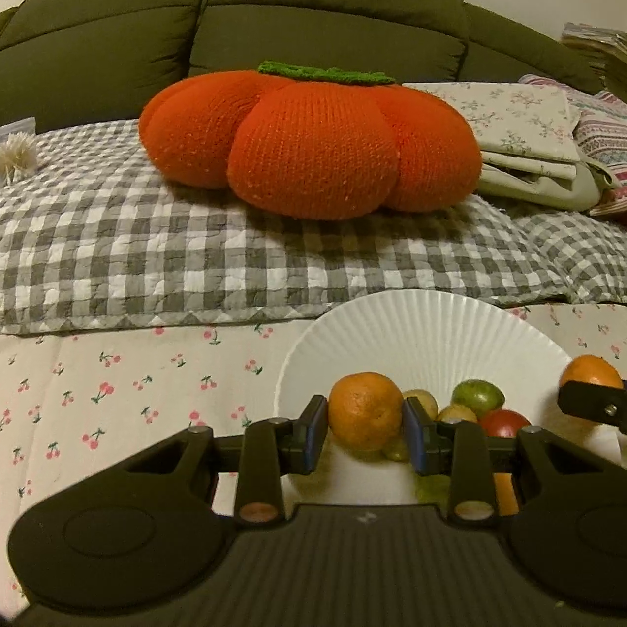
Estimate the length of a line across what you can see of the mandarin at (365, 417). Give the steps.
True size: about 3.5 cm
Edge pixels: (365, 372), (365, 452)
Apparent size = 452 - 372 = 80 px
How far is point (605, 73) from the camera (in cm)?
77.2
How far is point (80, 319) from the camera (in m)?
0.213
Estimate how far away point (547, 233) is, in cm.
46.7
